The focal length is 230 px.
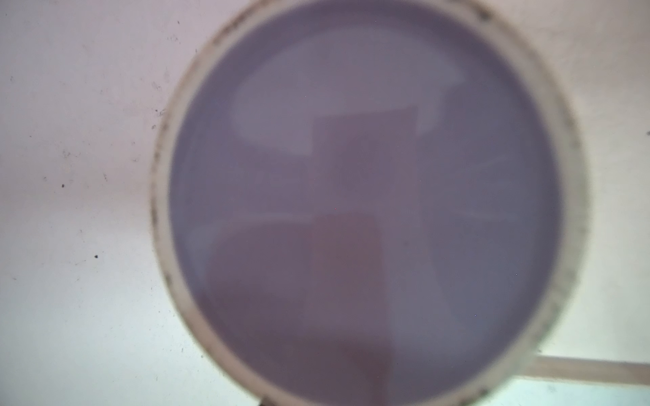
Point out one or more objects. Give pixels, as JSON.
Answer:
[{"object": "pale unglazed foot ring", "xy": [159, 210]}]

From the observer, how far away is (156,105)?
16.0 centimetres

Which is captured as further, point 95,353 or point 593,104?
point 95,353

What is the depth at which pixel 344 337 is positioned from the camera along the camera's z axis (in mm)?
147

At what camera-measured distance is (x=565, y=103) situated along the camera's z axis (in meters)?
0.14

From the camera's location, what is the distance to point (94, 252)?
0.17 metres

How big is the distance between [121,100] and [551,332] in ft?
1.13

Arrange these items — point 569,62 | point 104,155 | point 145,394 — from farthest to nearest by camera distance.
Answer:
1. point 145,394
2. point 104,155
3. point 569,62

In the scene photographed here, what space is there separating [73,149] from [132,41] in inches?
3.38

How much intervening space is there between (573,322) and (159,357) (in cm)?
31.2

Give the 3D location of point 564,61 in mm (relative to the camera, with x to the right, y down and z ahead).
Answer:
(148, -80, 142)

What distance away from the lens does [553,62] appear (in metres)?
0.14

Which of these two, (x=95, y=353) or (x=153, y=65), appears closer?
(x=153, y=65)

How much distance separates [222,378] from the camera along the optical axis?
0.18m

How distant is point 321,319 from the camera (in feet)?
0.49

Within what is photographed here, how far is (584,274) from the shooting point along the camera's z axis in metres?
0.16

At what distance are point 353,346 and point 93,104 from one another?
240 mm

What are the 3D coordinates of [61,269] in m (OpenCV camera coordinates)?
(-0.209, 0.052, 0.178)
